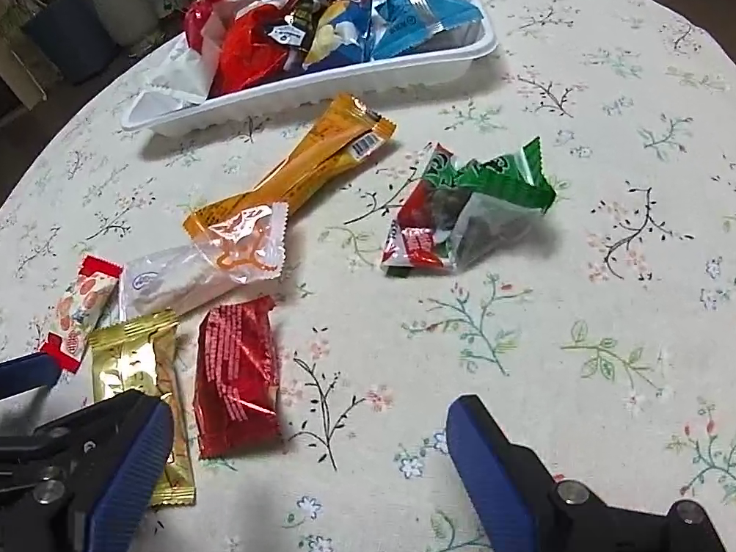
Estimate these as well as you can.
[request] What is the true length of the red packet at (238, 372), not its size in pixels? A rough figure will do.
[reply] 0.06 m
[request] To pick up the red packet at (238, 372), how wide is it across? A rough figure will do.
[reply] 0.03 m
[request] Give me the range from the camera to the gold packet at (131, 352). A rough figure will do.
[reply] 0.20 m
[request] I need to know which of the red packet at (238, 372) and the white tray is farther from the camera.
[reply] the white tray
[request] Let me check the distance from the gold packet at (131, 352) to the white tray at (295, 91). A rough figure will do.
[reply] 0.18 m
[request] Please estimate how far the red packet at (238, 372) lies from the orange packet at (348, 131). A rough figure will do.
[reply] 0.14 m
